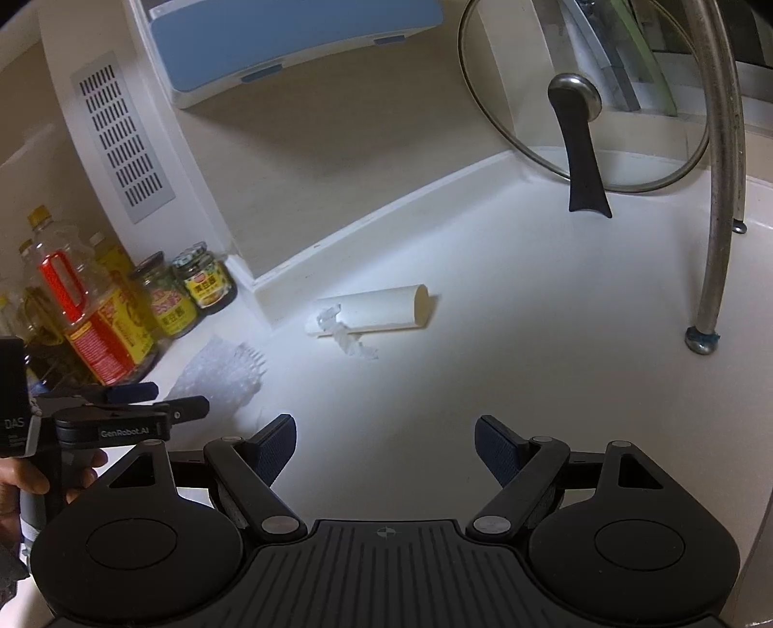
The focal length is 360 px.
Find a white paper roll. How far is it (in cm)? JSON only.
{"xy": [395, 308], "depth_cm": 30.5}
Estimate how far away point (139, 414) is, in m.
0.209
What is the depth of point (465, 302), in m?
0.324
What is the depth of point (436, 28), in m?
0.369
